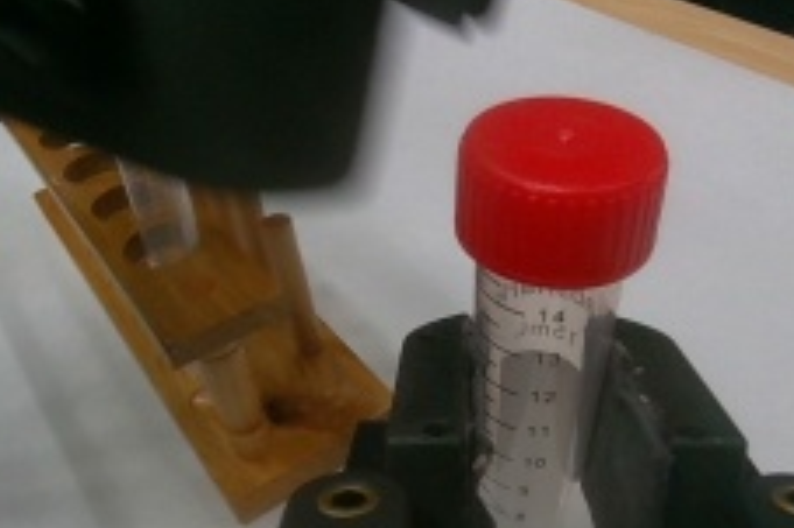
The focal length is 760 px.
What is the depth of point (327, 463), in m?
0.261
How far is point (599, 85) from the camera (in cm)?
45.7
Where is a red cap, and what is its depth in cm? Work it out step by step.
Position in the image: (564, 159)
Edge pixels: (460, 184), (659, 201)
Size in the image = √((659 − 460)² + (201 − 184)²) = 200 px
True size ≈ 1.8 cm
Distance from the camera = focal length × true size ÷ size in the image = 760 × 1.8 ÷ 200 = 6.8 cm
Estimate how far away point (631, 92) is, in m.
0.450
